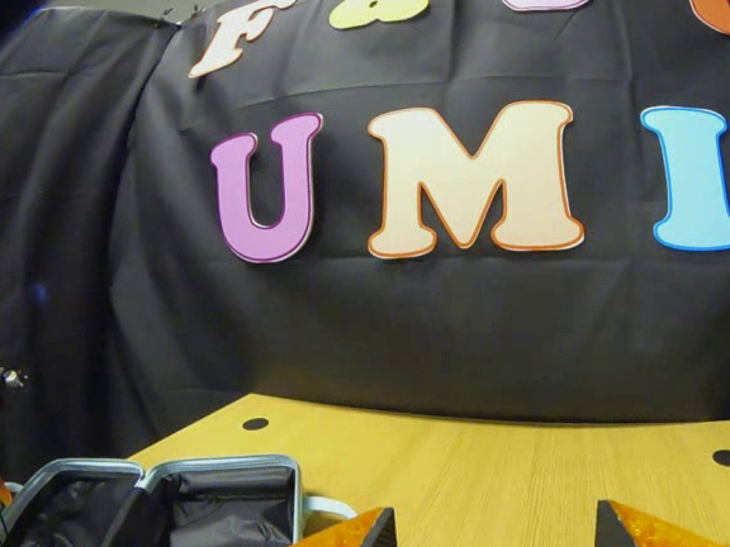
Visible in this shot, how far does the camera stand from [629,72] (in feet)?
1.901

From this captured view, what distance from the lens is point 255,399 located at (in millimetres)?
876

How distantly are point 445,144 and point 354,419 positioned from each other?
0.595 meters

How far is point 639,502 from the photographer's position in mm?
356

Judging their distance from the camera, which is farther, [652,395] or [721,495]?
[652,395]

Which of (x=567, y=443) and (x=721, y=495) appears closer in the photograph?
(x=721, y=495)

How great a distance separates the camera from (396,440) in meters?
0.638

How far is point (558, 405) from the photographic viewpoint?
2.003 feet

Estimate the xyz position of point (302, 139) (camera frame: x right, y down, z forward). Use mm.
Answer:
(-138, -295, 761)

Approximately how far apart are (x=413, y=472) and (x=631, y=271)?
1.659 feet

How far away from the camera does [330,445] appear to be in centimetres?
64.1

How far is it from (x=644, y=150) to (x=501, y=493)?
2.231 feet

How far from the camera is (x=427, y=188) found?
700 millimetres

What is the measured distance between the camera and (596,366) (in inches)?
22.92

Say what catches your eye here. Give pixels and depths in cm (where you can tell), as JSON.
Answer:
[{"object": "open suitcase", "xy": [162, 526]}, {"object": "table", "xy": [492, 475], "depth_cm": 49.5}]

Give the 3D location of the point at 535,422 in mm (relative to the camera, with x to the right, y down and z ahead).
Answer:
(293, 297, 629)

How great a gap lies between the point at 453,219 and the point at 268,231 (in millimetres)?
363
